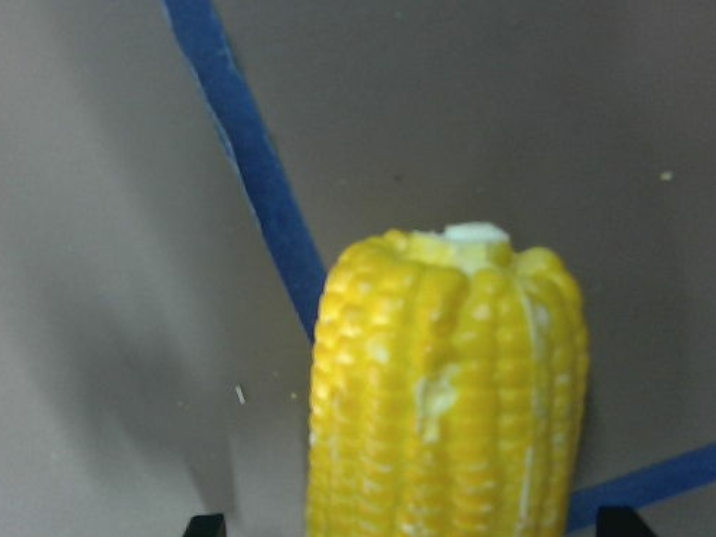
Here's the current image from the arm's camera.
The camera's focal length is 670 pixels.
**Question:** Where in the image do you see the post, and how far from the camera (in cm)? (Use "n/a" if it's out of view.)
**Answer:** n/a

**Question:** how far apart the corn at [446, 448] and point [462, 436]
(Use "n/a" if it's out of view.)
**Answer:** distance from the corn at [446, 448] to point [462, 436] is roughly 0.3 cm

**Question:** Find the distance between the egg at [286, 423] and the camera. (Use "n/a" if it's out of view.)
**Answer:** n/a

